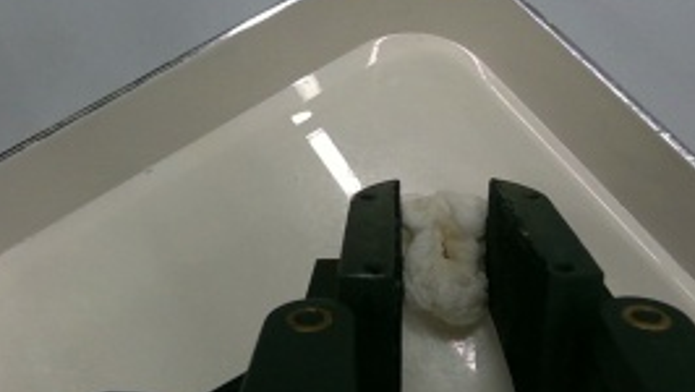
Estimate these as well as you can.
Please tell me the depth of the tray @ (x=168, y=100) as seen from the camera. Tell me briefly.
About 0.127 m from the camera.

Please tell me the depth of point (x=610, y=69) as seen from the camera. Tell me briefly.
About 0.131 m from the camera.

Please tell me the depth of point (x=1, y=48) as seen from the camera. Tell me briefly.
About 0.160 m from the camera.

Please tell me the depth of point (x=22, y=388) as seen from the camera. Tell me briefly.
About 0.116 m from the camera.

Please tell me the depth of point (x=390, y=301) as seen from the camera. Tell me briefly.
About 0.071 m from the camera.

